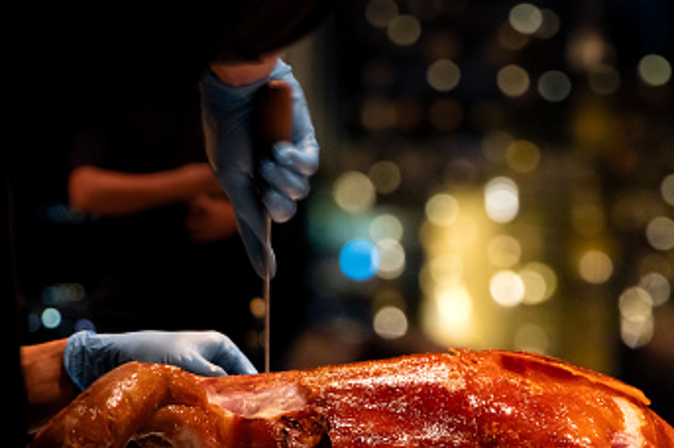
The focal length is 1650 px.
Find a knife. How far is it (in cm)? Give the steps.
Pixel: (262, 148)
Edge pixels: (266, 372), (274, 81)
Size in pixels = √((274 − 266)² + (372 − 81)²) = 291 px
True size ≈ 23.8 cm
Distance = focal length × true size ÷ size in pixels = 1650 × 23.8 ÷ 291 = 134.9 cm
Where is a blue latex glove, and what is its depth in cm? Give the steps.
Pixel: (242, 160)
Edge pixels: (244, 85), (274, 274)
Size in pixels = √((274 − 244)² + (274 − 85)²) = 191 px
True size ≈ 15.8 cm
Distance = focal length × true size ÷ size in pixels = 1650 × 15.8 ÷ 191 = 136.5 cm
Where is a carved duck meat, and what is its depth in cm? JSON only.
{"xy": [392, 439], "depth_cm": 112.7}
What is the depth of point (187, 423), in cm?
113.5
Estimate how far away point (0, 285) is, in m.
1.00
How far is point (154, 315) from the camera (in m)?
2.04
